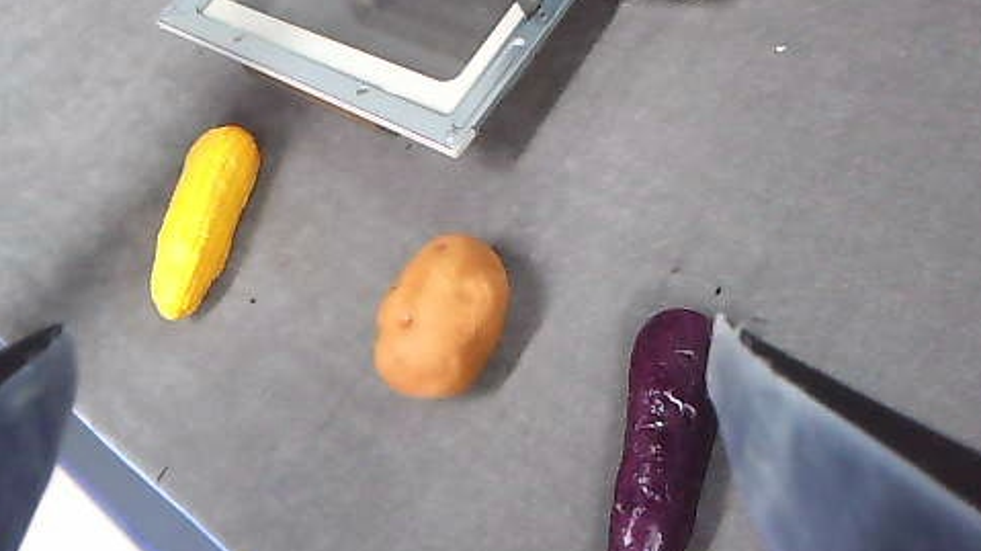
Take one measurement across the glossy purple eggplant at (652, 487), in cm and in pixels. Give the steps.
Real size ≈ 3.7 cm
Endpoints: (615, 482), (700, 495)
Apparent size = √((700 − 615)² + (495 − 482)²) = 86 px
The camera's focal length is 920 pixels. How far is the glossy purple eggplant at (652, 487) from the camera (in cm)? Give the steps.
Depth = focal length × real size / apparent size = 920 × 3.7 / 86 = 39.6 cm
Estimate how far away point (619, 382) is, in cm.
47.4
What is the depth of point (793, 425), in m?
0.107
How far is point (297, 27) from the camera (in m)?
0.644
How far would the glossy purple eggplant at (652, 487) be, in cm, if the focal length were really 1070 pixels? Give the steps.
Depth = focal length × real size / apparent size = 1070 × 3.7 / 86 = 46.0 cm
